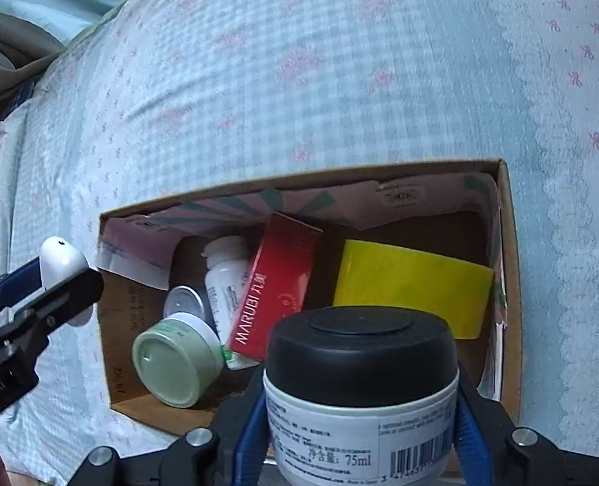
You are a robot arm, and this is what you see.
Give the depth of the spot at [559, 35] relative to the camera. Use m. Return JSON.
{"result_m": 0.217}
Guess how far the jar seen at [362, 403] is from the lens. Use m. Return JSON.
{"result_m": 0.073}
Tell me how far into the scene the tape seen at [413, 289] sits, measured from the camera. Use m. Return JSON.
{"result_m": 0.173}
I want to know how far the spot at [378, 73] is from the camera. Use m. Return JSON.
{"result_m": 0.287}
please estimate depth for the spot at [160, 411]
Use m. Return JSON.
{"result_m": 0.256}
What's the camera's distance to the spot at [560, 127]? Use m. Return JSON.
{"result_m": 0.216}
Tell me how far into the scene the spot at [241, 75] sits, measured from the camera. Use m. Return JSON.
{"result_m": 0.356}
